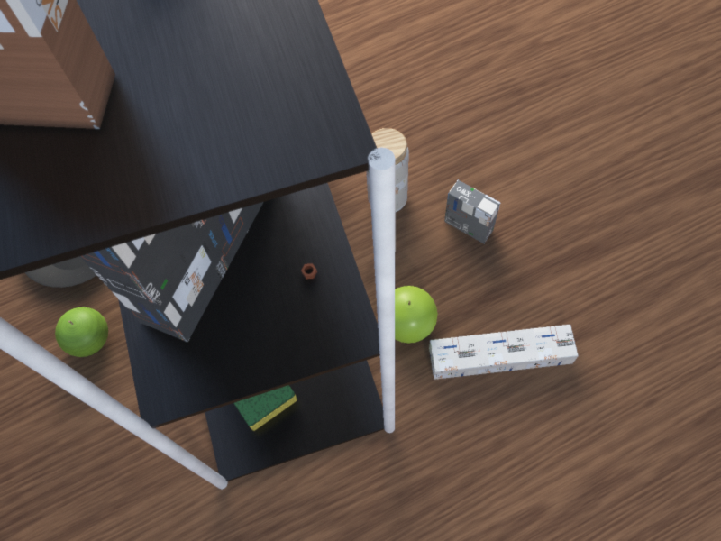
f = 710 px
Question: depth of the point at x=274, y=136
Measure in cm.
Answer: 37.8 cm

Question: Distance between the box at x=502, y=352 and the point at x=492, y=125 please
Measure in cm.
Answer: 39.4 cm

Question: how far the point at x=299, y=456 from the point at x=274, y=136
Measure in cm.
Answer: 63.4 cm

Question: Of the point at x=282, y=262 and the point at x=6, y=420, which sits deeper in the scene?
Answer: The point at x=6, y=420

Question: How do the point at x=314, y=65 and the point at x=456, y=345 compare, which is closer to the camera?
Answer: The point at x=314, y=65

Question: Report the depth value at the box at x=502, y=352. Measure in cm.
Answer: 94.4 cm

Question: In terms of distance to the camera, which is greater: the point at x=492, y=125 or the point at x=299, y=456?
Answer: The point at x=492, y=125

